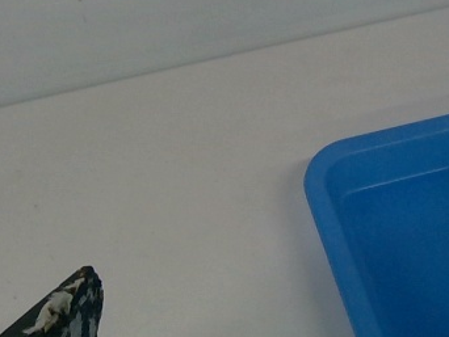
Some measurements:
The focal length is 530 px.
> whats the distance gripper tips -> the blue tray
Around 9.9 inches, I'd say.
